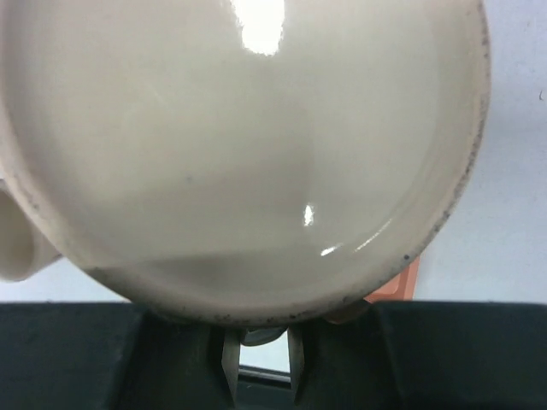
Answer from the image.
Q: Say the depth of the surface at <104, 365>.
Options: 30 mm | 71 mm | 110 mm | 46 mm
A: 30 mm
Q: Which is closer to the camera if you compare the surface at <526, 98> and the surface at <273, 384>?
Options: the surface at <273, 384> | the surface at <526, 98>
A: the surface at <526, 98>
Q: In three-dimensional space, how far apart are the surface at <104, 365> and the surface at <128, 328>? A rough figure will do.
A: 4 mm.
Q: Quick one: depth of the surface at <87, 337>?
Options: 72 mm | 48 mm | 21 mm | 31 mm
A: 31 mm
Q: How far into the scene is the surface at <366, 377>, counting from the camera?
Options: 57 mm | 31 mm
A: 31 mm
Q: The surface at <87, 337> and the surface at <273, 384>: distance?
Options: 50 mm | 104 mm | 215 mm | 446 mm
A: 446 mm
